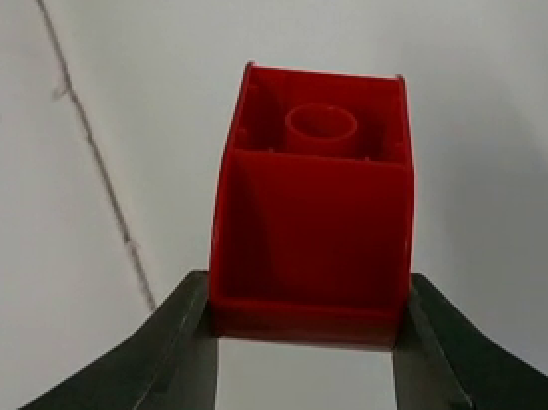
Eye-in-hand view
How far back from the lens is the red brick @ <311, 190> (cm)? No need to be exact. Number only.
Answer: 13
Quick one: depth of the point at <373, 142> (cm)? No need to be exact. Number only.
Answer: 15
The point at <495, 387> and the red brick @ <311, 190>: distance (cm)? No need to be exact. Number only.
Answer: 5
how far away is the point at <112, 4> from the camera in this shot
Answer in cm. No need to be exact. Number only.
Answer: 44
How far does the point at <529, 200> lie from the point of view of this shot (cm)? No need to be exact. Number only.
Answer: 30
